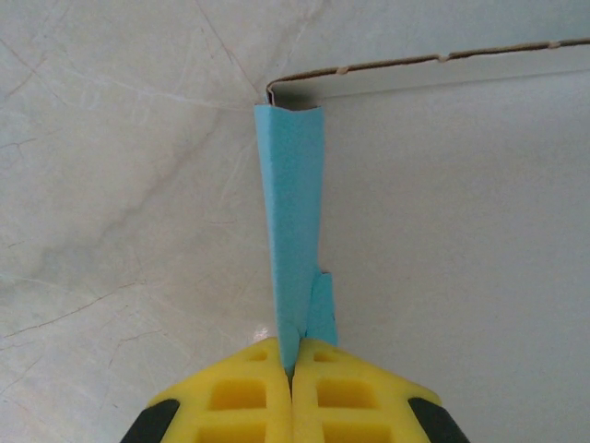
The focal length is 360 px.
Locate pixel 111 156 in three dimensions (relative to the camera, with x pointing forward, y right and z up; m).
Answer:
(0.090, -0.045, 0.017)

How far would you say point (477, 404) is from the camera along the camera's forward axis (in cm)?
11.7

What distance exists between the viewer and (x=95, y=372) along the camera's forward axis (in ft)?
0.356

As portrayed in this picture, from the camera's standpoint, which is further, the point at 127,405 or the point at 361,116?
the point at 127,405

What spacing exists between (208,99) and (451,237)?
0.241 feet

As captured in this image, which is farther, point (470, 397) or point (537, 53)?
point (470, 397)

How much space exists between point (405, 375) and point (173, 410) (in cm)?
7.8

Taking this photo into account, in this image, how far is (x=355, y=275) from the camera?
102mm

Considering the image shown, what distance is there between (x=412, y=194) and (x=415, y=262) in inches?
0.78

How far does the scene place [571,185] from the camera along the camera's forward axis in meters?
0.096

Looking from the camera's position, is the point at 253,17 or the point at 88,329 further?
the point at 88,329

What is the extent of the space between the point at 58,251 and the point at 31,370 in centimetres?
4.1

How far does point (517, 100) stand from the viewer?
8.9 cm

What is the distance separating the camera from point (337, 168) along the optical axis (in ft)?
0.304

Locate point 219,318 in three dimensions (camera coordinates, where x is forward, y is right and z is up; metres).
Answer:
(0.104, -0.020, -0.028)

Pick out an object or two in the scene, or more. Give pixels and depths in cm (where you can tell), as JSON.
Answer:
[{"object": "upright teal side wall", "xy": [293, 212]}, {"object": "pale inner floor", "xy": [461, 232], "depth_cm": 9.9}]

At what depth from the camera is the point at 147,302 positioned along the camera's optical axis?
0.102m

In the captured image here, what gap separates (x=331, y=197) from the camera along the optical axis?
0.312 feet
